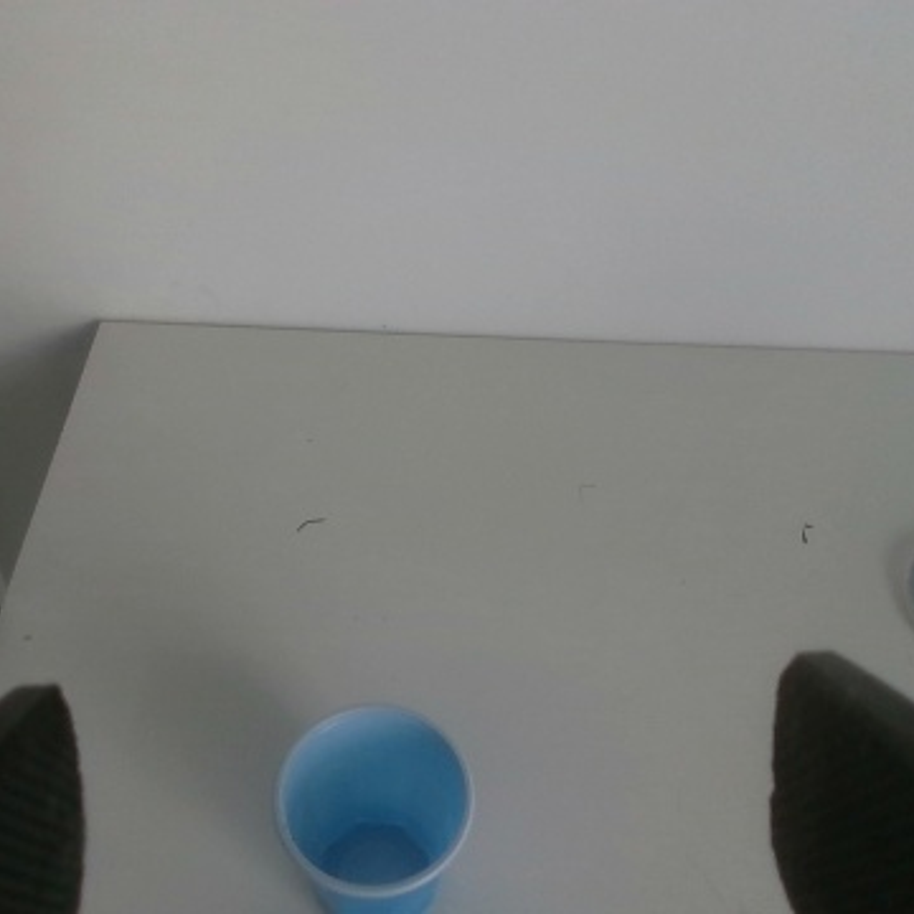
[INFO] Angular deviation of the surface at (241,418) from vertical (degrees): 90°
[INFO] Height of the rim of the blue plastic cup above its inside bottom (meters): 0.076m
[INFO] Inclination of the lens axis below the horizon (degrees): 46°
